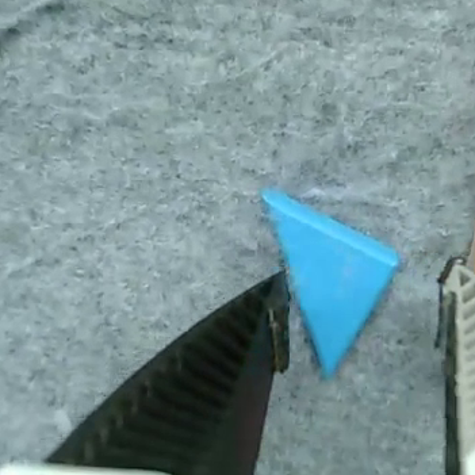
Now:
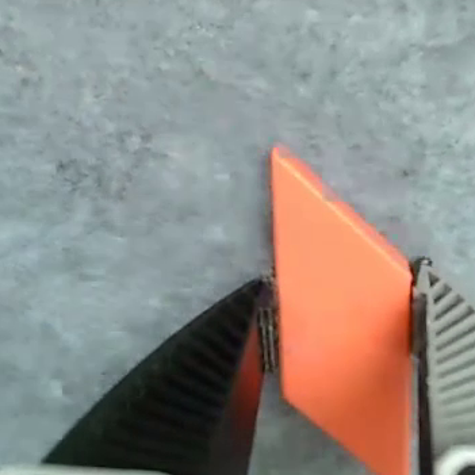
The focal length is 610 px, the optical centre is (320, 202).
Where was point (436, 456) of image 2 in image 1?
on the gripper
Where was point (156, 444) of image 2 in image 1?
on the gripper
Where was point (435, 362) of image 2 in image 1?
on the gripper
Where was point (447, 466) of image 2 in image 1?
on the gripper
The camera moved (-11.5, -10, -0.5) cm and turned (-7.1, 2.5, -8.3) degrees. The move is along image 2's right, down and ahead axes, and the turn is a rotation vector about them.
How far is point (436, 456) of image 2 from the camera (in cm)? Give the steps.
In image 1: it moves with the camera, so can't triangulate
Estimated depth ≈ 8.0 cm
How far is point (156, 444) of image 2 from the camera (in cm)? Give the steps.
In image 1: it moves with the camera, so can't triangulate
Estimated depth ≈ 8.4 cm
